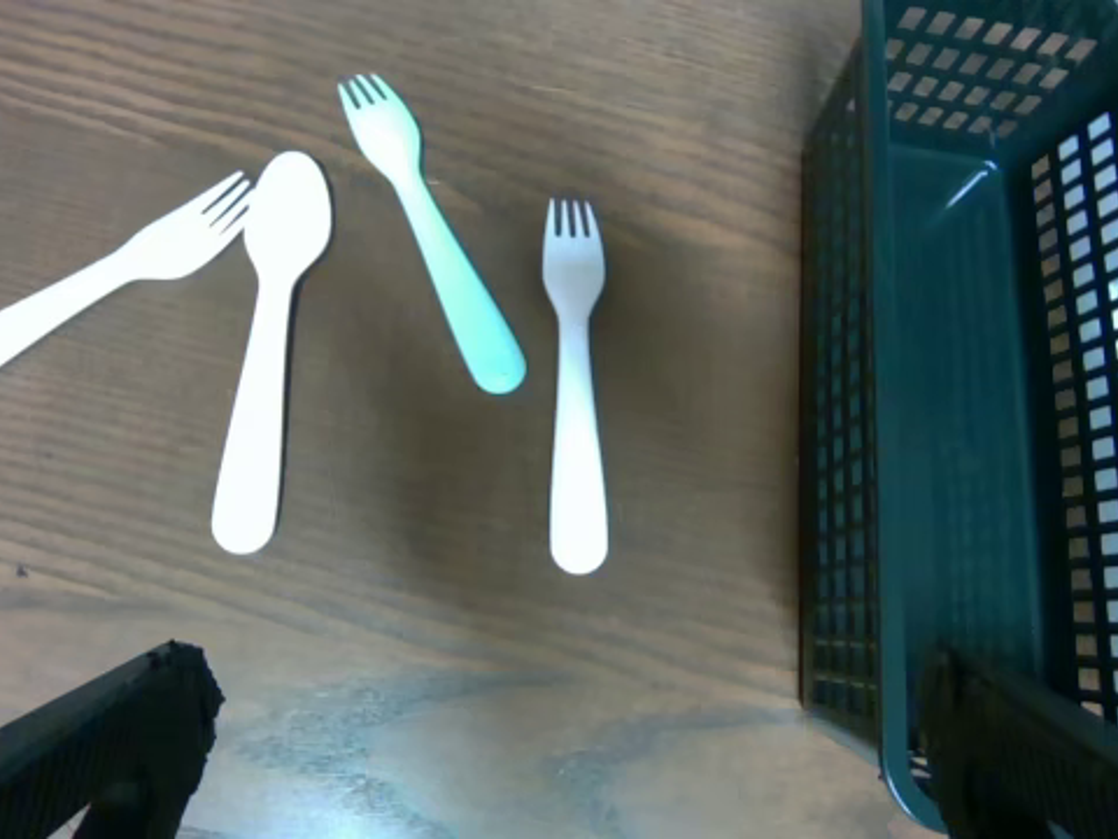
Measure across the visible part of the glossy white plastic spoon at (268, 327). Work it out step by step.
Real size ≈ 16.5 cm
Edge pixels: (227, 549), (302, 153)
Apparent size = √((302 − 227)² + (549 − 153)²) = 403 px
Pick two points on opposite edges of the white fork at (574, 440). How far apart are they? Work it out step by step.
Real size ≈ 15.8 cm
Edge pixels: (573, 201), (576, 571)
Apparent size = √((576 − 573)² + (571 − 201)²) = 370 px
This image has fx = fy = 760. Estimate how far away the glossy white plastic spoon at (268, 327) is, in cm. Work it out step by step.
Depth = focal length × real size / apparent size = 760 × 16.5 / 403 = 31.1 cm
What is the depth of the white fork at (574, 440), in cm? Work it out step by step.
Depth = focal length × real size / apparent size = 760 × 15.8 / 370 = 32.5 cm
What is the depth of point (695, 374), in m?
0.32
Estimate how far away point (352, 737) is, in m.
0.27
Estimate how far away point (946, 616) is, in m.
0.30
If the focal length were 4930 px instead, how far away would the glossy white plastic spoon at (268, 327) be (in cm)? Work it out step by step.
Depth = focal length × real size / apparent size = 4930 × 16.5 / 403 = 201.8 cm
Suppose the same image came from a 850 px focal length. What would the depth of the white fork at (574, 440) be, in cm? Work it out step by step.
Depth = focal length × real size / apparent size = 850 × 15.8 / 370 = 36.3 cm
